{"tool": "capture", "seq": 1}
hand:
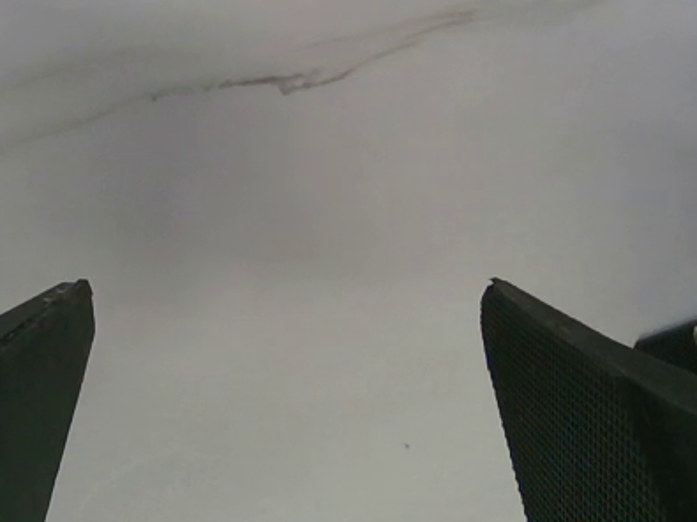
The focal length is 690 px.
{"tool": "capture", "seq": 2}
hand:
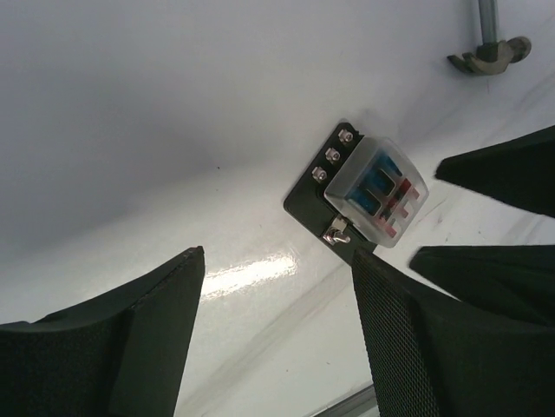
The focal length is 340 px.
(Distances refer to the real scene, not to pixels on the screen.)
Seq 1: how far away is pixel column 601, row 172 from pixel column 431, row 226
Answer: ~8.4 cm.
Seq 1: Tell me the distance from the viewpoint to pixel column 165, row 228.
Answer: ~24.0 cm.
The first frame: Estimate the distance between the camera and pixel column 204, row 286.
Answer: ~24.2 cm.
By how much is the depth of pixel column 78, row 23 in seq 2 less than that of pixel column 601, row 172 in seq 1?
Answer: 15.8 cm.
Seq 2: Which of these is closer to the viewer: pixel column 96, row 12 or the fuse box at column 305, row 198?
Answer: Pixel column 96, row 12.
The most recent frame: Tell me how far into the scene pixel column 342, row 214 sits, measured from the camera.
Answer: ~22.9 cm.
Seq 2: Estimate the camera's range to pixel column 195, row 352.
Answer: ~20.2 cm.
